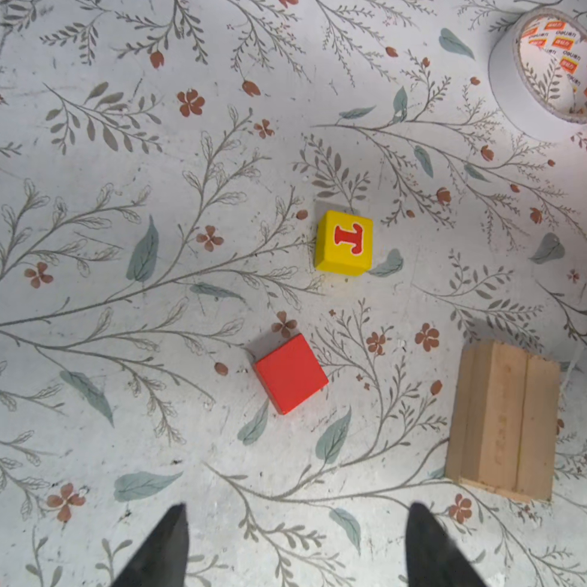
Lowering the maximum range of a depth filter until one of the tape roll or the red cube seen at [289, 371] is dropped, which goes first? The tape roll
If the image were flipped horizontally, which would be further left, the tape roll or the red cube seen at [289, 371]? The tape roll
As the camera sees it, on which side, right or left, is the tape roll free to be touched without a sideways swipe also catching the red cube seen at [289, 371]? Right
